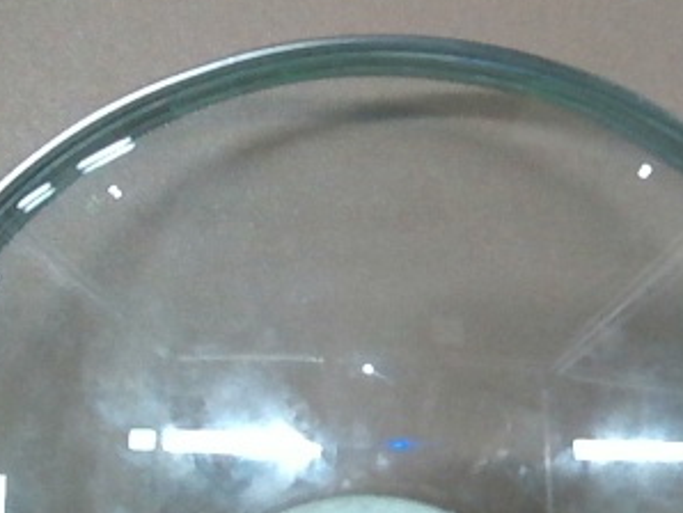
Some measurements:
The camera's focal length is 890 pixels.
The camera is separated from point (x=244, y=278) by 22.0 cm.
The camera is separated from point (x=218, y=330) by 21.9 cm.
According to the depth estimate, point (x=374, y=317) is 21.5 cm from the camera.
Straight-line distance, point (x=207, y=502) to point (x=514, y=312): 8.9 cm.
